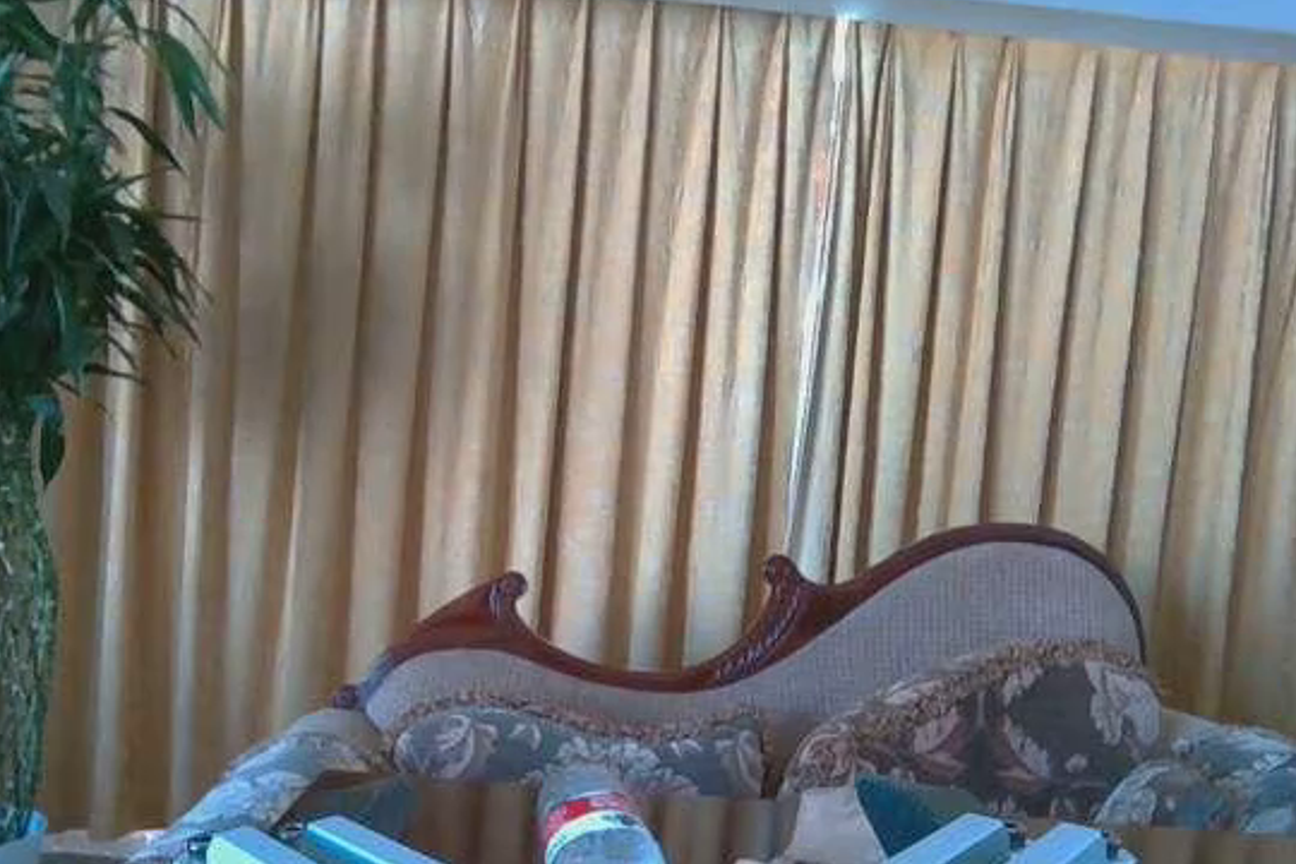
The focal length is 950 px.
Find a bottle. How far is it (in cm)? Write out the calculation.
Location: (594, 831)
Endpoints: (538, 818), (639, 818)
Size in the image = 639 - 538 = 101 px
Real size ~ 6.3 cm
Depth = focal length * real size / size in the image = 950 * 6.3 / 101 = 59.3 cm
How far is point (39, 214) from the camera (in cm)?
166.8
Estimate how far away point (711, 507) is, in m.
2.481
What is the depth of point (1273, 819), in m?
1.308
